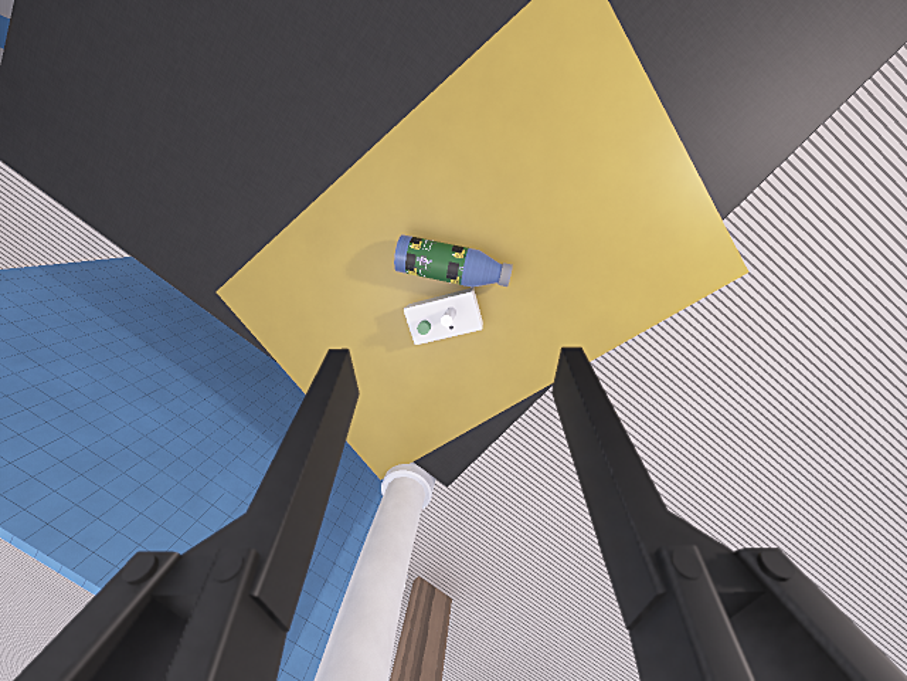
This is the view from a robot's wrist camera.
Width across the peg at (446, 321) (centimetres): 1.5
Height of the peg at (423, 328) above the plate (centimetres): 1.4
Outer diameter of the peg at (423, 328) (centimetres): 1.8
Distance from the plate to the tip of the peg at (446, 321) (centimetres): 4.5
